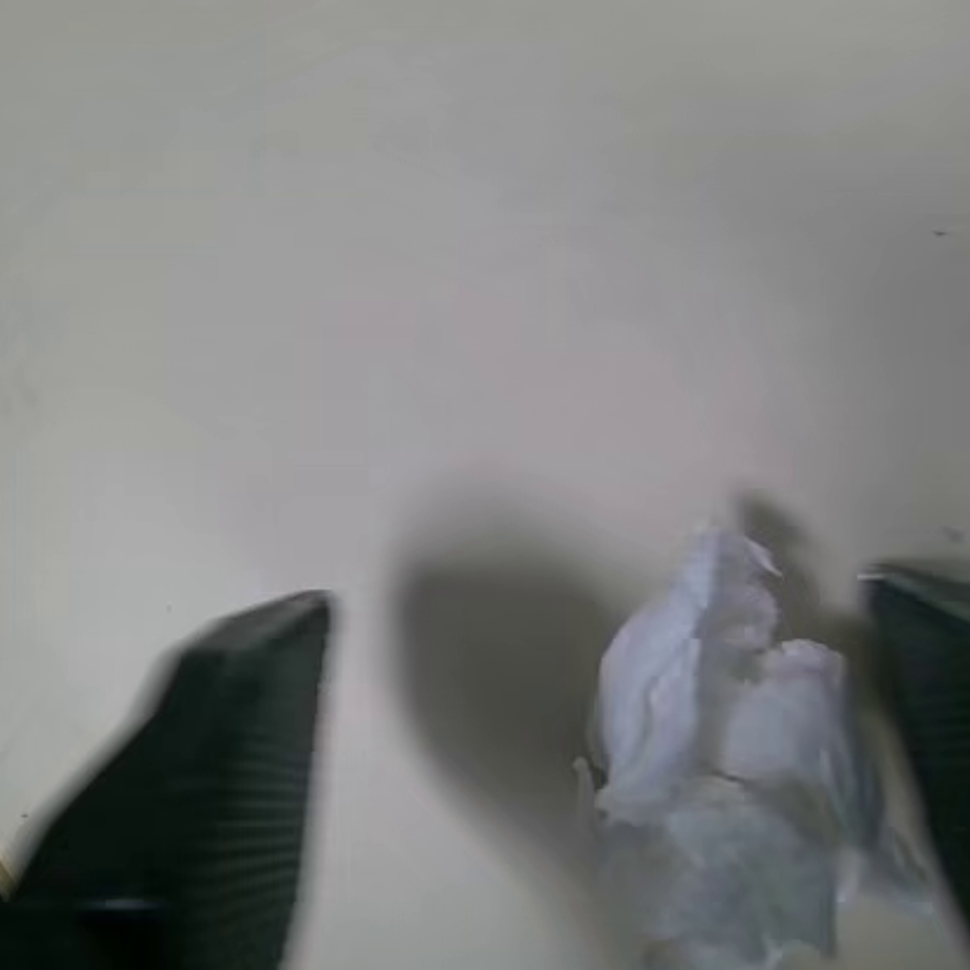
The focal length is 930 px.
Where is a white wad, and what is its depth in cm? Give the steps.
Location: (736, 811)
Edge pixels: (655, 601), (785, 951)
Size in pixels = sqrt((785 - 655)^2 + (951 - 601)^2) = 373 px
Real size: about 3.8 cm
Depth = focal length * real size / size in pixels = 930 * 3.8 / 373 = 9.5 cm
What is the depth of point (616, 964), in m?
0.10
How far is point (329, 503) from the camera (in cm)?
12.1
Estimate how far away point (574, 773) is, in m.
0.11
